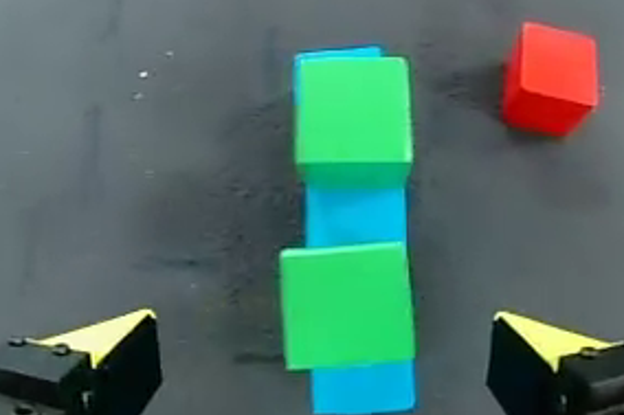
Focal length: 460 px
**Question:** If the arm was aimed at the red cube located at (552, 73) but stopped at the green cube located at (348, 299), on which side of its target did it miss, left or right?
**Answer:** Left

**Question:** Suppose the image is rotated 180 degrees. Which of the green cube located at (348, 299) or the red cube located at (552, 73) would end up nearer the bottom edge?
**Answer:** The red cube

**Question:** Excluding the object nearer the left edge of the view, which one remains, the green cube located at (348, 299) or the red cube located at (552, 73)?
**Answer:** The red cube

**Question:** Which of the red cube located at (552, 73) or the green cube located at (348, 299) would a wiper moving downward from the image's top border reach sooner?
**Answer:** The red cube

